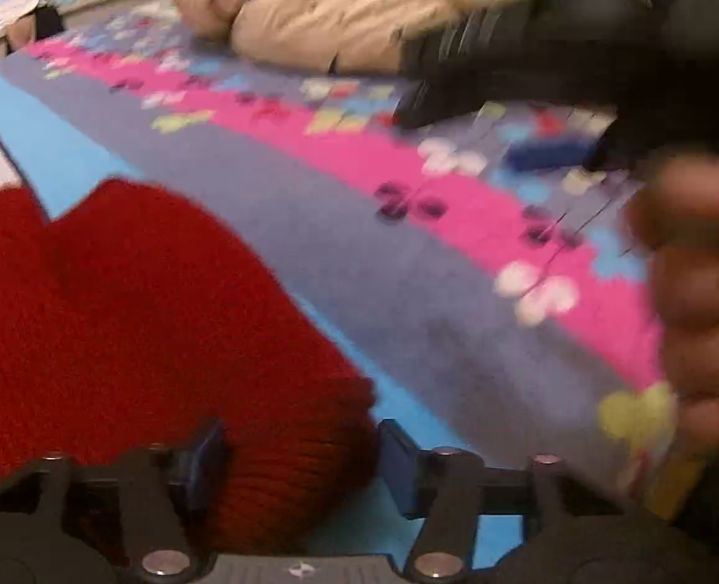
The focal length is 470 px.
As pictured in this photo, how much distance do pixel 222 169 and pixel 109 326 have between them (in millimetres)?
266

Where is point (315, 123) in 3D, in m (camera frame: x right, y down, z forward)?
(-0.047, -0.197, 0.515)

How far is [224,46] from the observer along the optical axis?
0.801m

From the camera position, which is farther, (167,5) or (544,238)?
(167,5)

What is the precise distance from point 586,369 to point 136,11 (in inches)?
65.33

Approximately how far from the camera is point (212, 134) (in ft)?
1.589

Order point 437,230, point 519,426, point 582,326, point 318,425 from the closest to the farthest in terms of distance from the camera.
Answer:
point 318,425 < point 519,426 < point 582,326 < point 437,230

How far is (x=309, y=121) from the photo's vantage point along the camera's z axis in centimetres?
51.8

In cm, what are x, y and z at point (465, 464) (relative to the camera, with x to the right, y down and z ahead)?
(2.4, 3.8, 9.6)

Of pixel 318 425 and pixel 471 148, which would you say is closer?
pixel 318 425

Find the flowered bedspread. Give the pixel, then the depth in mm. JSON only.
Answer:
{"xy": [319, 224], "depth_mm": 358}

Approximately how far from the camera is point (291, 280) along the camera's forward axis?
30.9 cm

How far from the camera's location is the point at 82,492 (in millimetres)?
77

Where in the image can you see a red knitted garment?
(27, 348)

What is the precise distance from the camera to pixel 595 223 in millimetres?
400

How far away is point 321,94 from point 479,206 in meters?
0.320

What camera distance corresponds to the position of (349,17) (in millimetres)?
587

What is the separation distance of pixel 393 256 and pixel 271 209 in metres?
0.111

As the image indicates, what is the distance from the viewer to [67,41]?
0.990 metres
